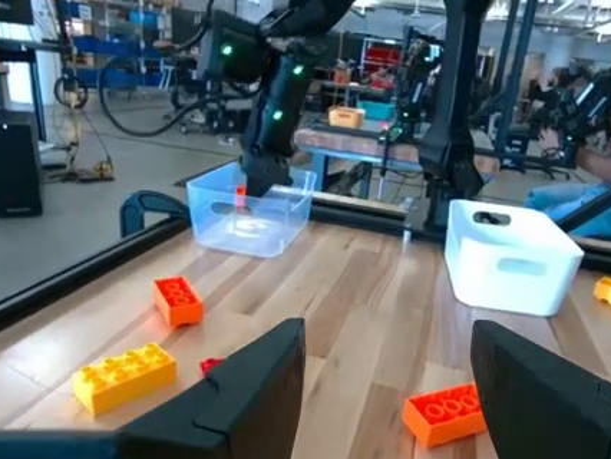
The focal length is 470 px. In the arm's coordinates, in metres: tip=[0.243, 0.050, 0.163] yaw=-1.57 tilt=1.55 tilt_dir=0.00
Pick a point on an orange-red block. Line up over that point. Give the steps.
Orange-red block: at (442, 415)
Where the gripper would land: below the image
Error right in the image ≈ 0.072 m
Error up in the image ≈ 0.183 m
Image right, in the arm's axes = (cos(yaw), sin(yaw)) = (cos(-1.57), sin(-1.57)) = (0.001, -1.000)
Image up, in the arm's axes = (-sin(yaw), cos(yaw)) = (1.000, 0.001)
Move = error right · image right + error up · image up = 0.072 · (0.001, -1.000) + 0.183 · (1.000, 0.001) = (0.183, -0.072) m
New position = tip + move = (0.243, 0.050) + (0.183, -0.072) = (0.426, -0.022) m
Length of the move = √(0.183² + (-0.072)²) = 0.197 m
Lined up before moving (within 0.02 m)? 0.197 ≥ 0.02, so no
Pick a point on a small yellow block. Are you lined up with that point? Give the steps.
Small yellow block: at (132, 373)
Where the gripper would land: below the image
Error right in the image ≈ -0.159 m
Error up in the image ≈ 0.194 m
Image right, in the arm's axes = (cos(yaw), sin(yaw)) = (cos(-1.57), sin(-1.57)) = (0.001, -1.000)
Image up, in the arm's axes = (-sin(yaw), cos(yaw)) = (1.000, 0.001)
Move = error right · image right + error up · image up = -0.159 · (0.001, -1.000) + 0.194 · (1.000, 0.001) = (0.194, 0.159) m
New position = tip + move = (0.243, 0.050) + (0.194, 0.159) = (0.437, 0.209) m
Length of the move = √(0.194² + 0.159²) = 0.251 m
Lined up (within 0.02 m)? 0.251 ≥ 0.02, so no
